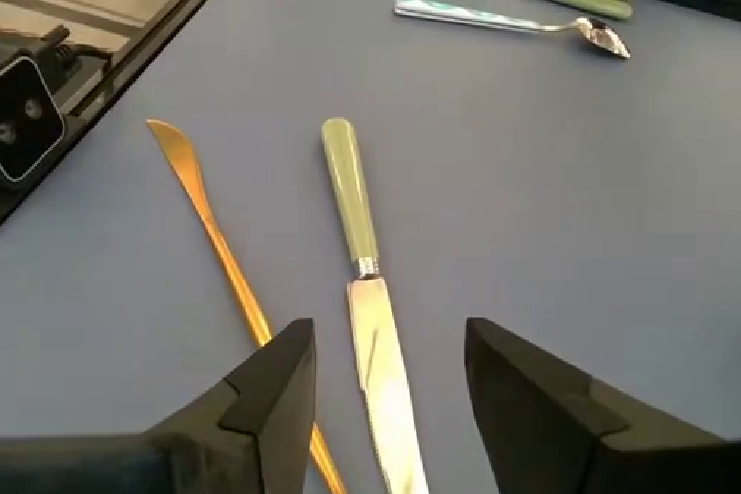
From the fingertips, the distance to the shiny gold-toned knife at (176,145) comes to 8 inches.
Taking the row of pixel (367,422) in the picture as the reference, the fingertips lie above it.
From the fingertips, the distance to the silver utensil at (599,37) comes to 16 inches.
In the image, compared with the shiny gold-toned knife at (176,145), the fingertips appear lower.
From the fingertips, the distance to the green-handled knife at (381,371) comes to 4 inches.
